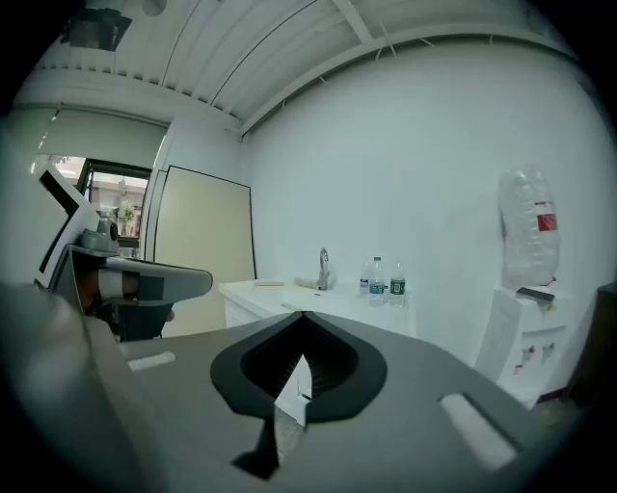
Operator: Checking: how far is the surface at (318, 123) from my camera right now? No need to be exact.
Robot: 103 centimetres
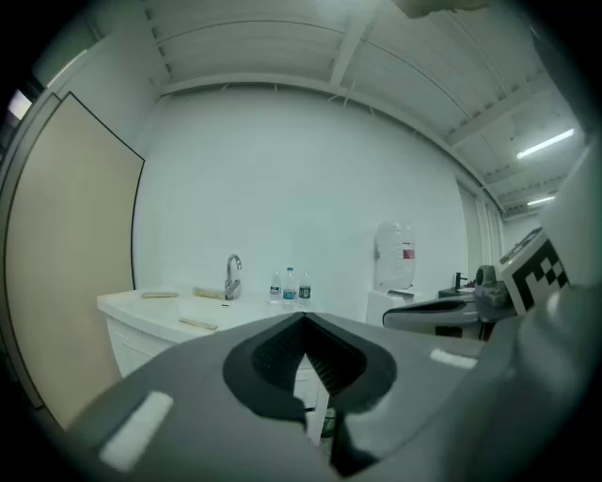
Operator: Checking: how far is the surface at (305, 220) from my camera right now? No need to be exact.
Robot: 93 centimetres
